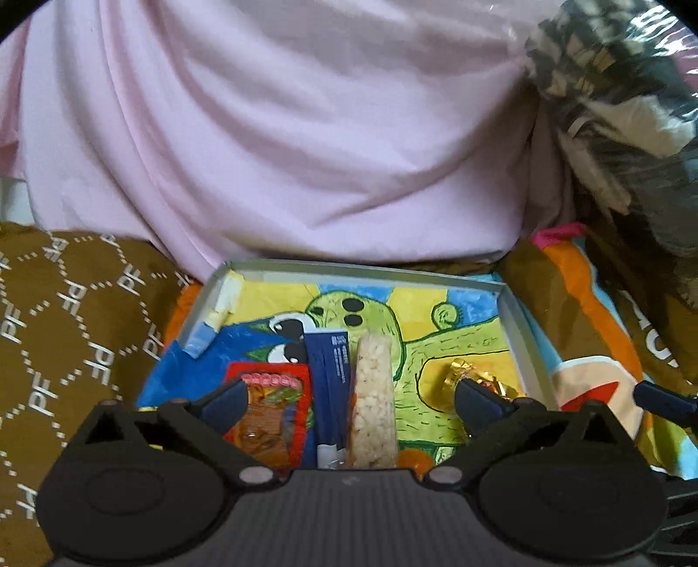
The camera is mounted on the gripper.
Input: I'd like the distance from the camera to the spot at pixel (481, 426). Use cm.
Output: 10.7
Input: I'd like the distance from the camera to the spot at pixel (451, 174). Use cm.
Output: 40.6
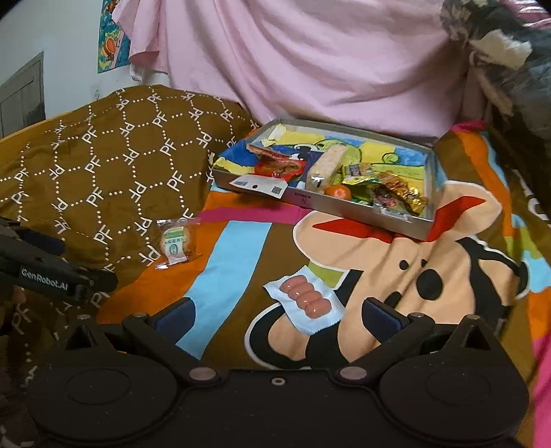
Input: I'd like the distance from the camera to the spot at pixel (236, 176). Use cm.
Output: 38.4
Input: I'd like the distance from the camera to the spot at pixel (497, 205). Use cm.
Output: 27.2
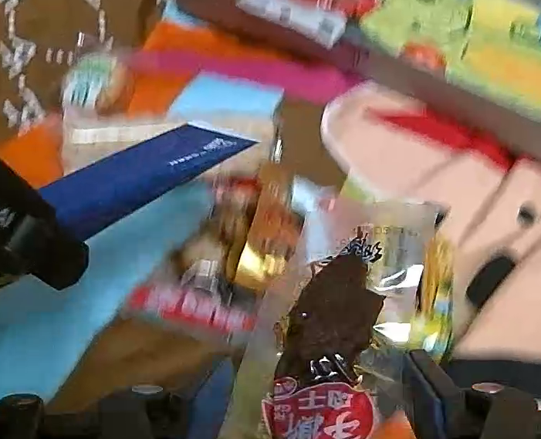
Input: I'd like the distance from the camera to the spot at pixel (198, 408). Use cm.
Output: 10.0
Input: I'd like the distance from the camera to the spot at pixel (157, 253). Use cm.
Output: 29.4
